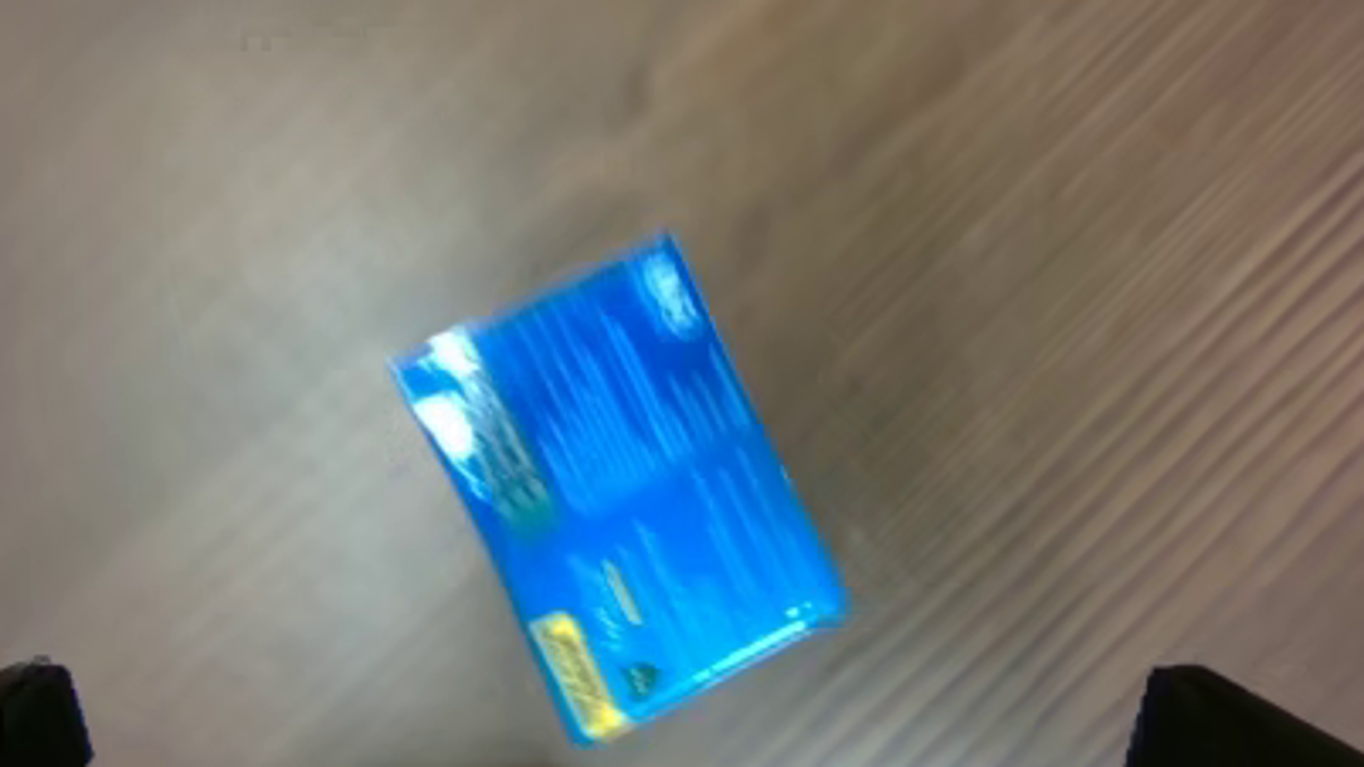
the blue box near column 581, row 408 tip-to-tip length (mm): 112
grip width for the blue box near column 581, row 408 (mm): 78
